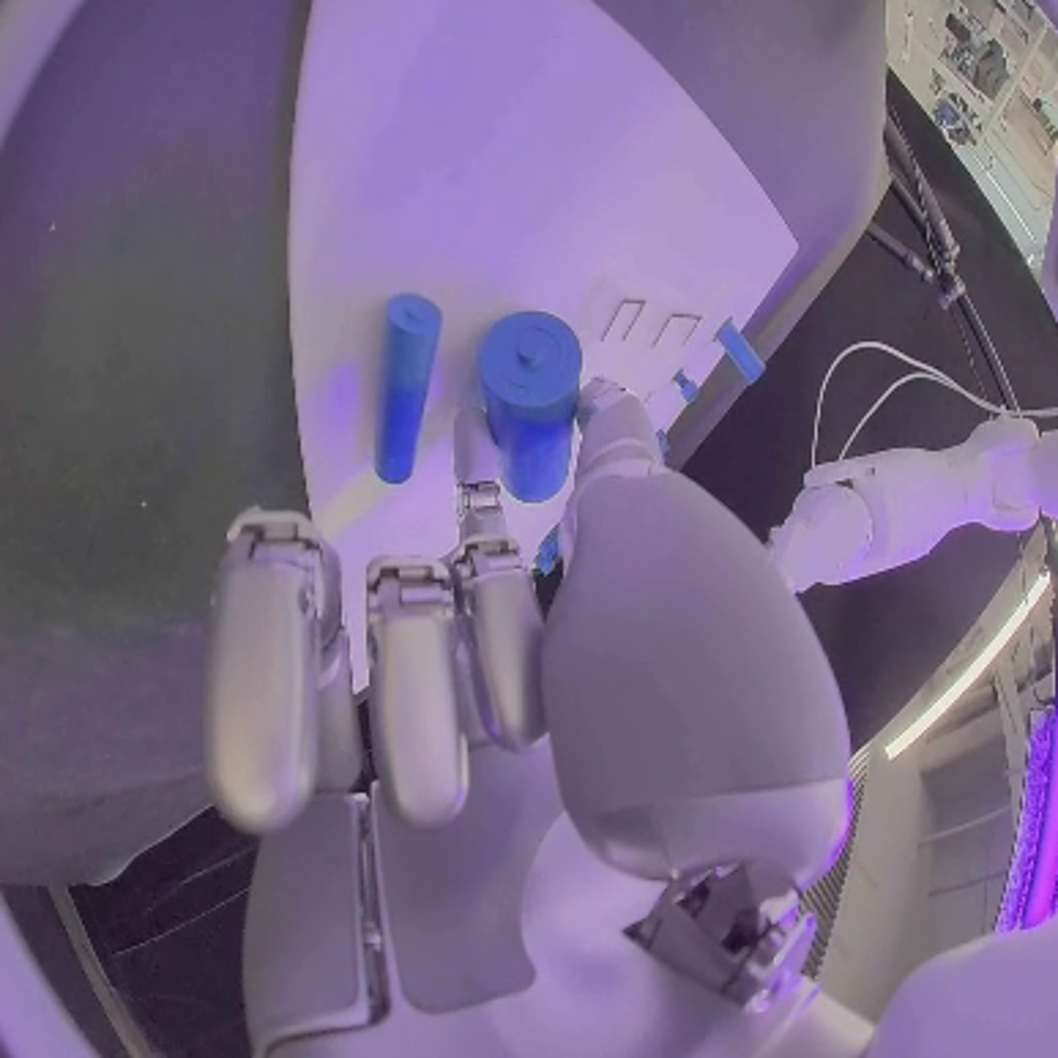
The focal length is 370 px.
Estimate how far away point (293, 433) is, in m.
0.091
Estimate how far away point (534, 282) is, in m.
0.113
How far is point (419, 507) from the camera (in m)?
0.160
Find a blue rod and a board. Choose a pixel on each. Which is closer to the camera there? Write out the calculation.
Blue rod: pixel (408, 381), depth ~ 8.7 cm
Board: pixel (520, 107), depth ~ 6.6 cm
Depths: 6.6 < 8.7
Closer: board
